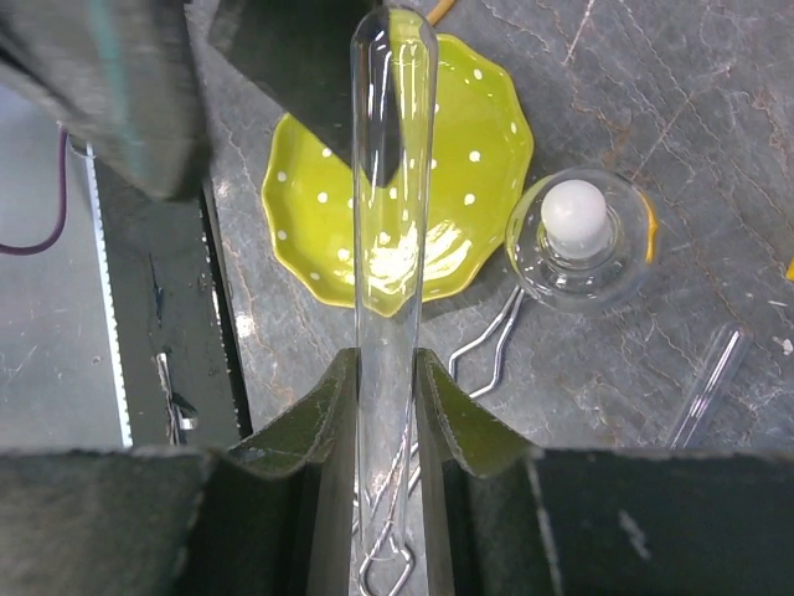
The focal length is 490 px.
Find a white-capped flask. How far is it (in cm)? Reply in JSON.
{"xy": [578, 236], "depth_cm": 20.8}
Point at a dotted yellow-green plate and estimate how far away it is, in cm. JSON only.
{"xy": [321, 236], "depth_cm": 35.8}
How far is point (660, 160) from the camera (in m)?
0.29
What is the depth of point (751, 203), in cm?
26.7
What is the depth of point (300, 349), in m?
0.37
